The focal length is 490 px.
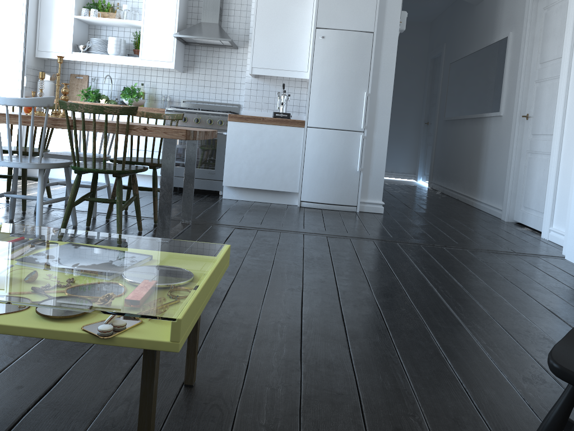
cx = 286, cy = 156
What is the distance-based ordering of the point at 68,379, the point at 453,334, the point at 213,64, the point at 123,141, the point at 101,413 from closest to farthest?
1. the point at 101,413
2. the point at 68,379
3. the point at 453,334
4. the point at 123,141
5. the point at 213,64

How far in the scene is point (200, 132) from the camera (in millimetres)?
3255

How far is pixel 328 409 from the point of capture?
54.2 inches

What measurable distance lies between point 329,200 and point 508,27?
9.81 feet

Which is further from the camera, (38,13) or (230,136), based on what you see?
(38,13)

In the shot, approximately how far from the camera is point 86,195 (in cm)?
316

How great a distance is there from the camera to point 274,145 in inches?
198

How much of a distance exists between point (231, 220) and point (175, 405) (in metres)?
2.68

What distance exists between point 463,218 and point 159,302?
539 cm

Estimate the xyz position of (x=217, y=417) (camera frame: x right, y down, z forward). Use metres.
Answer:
(-0.18, 0.68, 1.29)

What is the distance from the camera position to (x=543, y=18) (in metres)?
5.02

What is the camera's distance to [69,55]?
18.1 ft

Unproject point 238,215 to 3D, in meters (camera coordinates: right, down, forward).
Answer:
(-0.42, 0.51, 4.26)

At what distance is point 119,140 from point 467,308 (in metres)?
4.19

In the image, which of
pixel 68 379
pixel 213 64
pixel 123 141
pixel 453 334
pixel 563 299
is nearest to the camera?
pixel 68 379

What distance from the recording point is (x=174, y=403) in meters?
1.34

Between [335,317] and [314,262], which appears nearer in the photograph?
[335,317]

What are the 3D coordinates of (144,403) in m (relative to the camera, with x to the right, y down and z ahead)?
(-0.29, 0.50, 1.00)

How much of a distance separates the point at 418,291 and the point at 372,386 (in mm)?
1090

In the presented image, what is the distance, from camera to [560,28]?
182 inches

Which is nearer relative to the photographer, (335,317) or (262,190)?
(335,317)

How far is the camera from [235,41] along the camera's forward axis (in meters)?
5.81

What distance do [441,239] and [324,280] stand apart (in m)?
1.75
